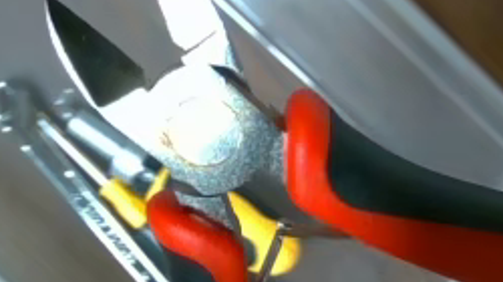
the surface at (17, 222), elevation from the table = 0 cm
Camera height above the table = 30 cm
